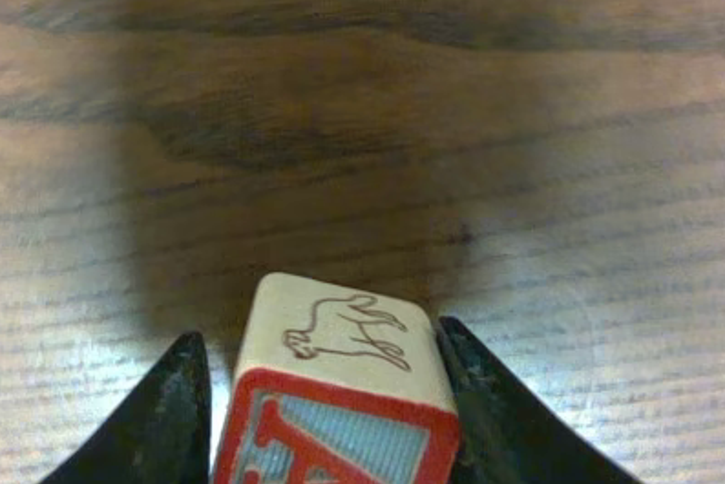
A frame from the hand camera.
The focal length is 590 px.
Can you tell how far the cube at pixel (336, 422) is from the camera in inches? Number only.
2.9

